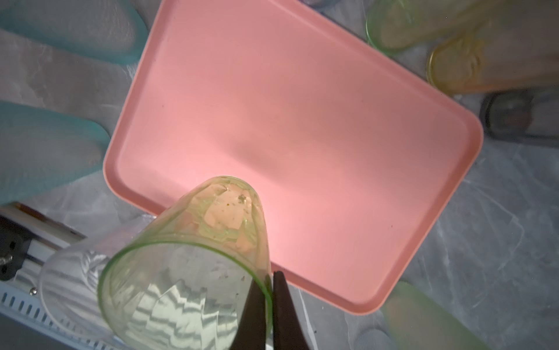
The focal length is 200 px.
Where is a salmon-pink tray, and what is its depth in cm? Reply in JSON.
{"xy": [265, 99], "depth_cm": 22.6}
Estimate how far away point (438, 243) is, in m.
0.260
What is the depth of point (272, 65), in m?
0.221
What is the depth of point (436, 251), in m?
0.262
